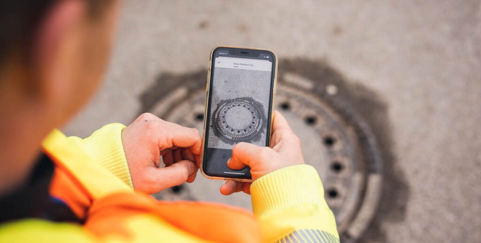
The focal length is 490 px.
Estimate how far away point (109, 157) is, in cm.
49.1
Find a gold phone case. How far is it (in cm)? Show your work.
Pixel: (207, 104)
Opposite edges: (214, 179), (252, 47)
Span in pixels = √((252 - 214)² + (179 - 47)²) = 137 px
True span ≈ 15.6 cm
Depth = focal length × true span / span in pixels = 490 × 15.6 / 137 = 55.8 cm
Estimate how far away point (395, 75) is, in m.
0.770
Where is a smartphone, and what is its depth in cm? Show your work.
Pixel: (237, 106)
Opposite edges: (221, 179), (249, 48)
Span in pixels = √((249 - 221)² + (179 - 48)²) = 134 px
True span ≈ 15.2 cm
Depth = focal length × true span / span in pixels = 490 × 15.2 / 134 = 55.6 cm
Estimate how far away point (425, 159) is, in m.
0.720
